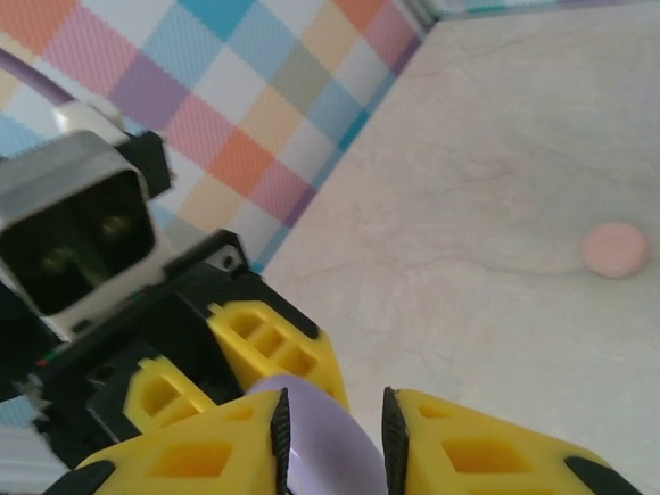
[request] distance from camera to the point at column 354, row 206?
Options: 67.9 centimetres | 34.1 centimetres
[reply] 67.9 centimetres
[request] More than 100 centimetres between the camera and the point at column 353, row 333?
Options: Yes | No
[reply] No
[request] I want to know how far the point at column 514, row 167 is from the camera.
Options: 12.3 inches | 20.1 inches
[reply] 20.1 inches
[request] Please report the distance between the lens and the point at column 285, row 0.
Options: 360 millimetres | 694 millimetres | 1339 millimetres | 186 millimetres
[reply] 694 millimetres
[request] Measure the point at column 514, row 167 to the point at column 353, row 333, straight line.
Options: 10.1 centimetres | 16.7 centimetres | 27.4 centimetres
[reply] 27.4 centimetres
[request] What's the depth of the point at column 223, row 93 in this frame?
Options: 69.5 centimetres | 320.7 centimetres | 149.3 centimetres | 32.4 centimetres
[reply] 69.5 centimetres
